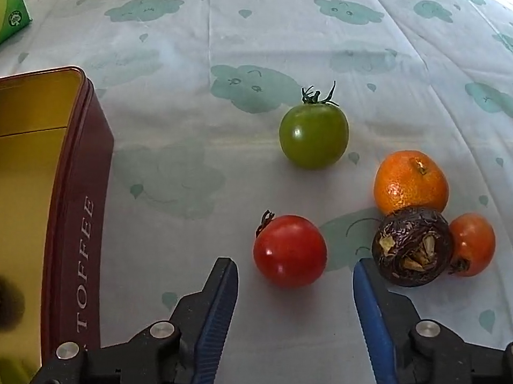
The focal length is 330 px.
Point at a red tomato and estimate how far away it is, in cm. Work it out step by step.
Location: (290, 250)
Opposite edges: (253, 245), (327, 257)
Apparent span = sqrt((327 - 253)^2 + (257 - 245)^2) = 75 px
Actual span: about 3.1 cm
Depth = focal length * actual span / apparent span = 330 * 3.1 / 75 = 13.6 cm
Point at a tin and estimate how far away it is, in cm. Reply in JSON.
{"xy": [75, 162], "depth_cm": 11.6}
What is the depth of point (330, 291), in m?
0.15
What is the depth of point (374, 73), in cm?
23.6
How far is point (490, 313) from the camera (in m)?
0.15
